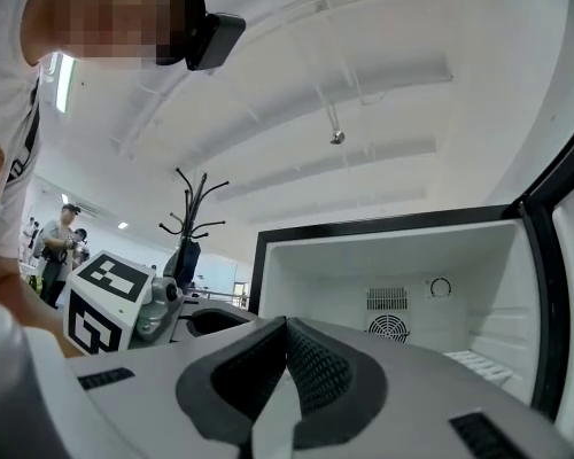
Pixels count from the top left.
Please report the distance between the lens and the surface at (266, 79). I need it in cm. About 233.5 cm from the camera.
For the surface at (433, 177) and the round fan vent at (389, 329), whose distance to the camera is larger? That's the surface at (433, 177).
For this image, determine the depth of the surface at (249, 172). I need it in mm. Roughly 4459 mm.
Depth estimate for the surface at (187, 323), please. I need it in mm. 147 mm or so.
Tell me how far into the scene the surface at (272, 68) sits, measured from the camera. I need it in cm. About 215.3 cm.
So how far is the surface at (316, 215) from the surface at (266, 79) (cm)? Around 420.6 cm.
